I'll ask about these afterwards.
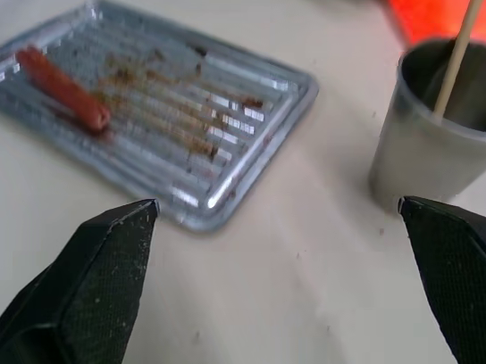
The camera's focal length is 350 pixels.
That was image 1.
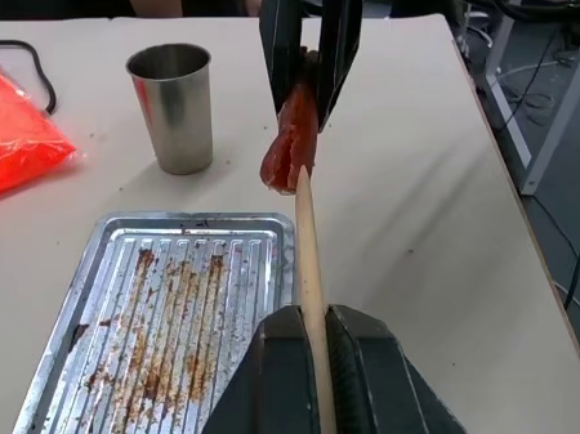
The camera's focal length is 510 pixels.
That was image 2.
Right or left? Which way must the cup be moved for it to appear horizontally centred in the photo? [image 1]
left
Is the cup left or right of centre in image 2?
left
